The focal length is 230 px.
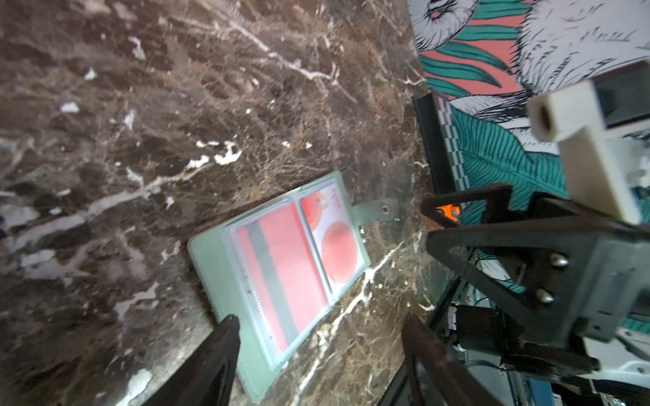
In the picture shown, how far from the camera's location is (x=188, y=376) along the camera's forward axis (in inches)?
2.53

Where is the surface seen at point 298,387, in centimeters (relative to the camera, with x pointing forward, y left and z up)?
(17.4, 1.5, -13.6)

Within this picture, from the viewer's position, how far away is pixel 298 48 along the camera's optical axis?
242 millimetres

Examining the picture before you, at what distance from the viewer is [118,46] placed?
130 mm

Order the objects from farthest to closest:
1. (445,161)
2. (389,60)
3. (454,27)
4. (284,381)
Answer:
(454,27)
(445,161)
(389,60)
(284,381)

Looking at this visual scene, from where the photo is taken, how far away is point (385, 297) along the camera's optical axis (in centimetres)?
27.5

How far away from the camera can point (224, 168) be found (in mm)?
162

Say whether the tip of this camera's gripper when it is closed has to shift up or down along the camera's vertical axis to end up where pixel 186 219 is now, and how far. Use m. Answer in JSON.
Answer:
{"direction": "up", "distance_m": 0.037}

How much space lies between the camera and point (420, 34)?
63.4 centimetres

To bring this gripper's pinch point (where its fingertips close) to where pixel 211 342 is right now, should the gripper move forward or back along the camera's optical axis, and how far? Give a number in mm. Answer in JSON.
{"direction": "back", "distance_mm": 17}

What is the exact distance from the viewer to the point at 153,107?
0.137 metres

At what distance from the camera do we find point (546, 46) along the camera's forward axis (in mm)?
478

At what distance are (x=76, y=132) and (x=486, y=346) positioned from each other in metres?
0.495

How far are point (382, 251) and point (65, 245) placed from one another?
0.274 m

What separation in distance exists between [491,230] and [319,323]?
0.481ft

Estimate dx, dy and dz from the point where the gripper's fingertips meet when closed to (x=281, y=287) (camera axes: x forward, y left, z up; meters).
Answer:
(0.074, 0.026, -0.012)

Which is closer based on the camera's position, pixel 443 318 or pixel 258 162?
pixel 258 162

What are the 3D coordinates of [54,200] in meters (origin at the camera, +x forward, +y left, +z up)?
(0.103, 0.119, -0.002)

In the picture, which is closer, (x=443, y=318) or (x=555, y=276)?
(x=555, y=276)

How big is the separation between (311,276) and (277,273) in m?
0.034

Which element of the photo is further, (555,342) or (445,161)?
(445,161)

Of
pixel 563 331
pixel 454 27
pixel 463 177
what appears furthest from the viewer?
pixel 454 27

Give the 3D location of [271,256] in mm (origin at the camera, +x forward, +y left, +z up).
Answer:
(166, 34, -41)

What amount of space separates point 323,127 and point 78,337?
22.6 centimetres

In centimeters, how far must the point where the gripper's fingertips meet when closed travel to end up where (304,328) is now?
9.3

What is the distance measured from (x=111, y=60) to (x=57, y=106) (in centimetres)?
3.7

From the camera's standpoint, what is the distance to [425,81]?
0.562m
